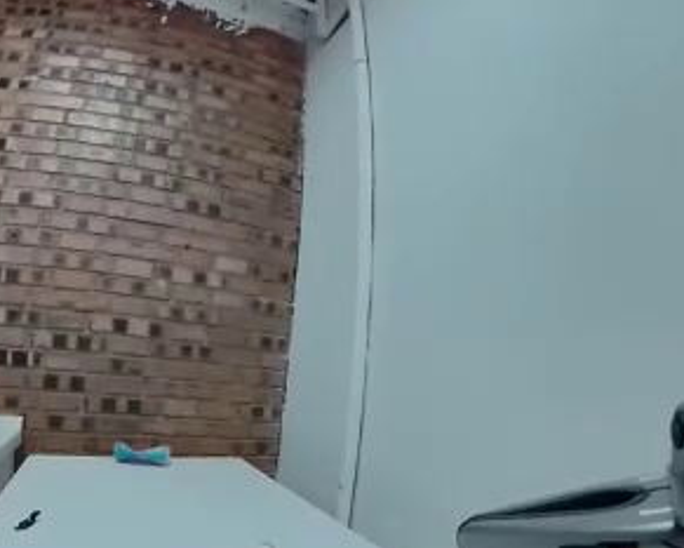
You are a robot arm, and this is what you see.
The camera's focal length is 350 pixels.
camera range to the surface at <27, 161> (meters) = 0.85
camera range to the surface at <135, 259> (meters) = 0.98
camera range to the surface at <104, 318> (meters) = 0.88
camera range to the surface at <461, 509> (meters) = 0.57
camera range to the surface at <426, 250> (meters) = 0.83
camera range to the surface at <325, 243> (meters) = 1.18
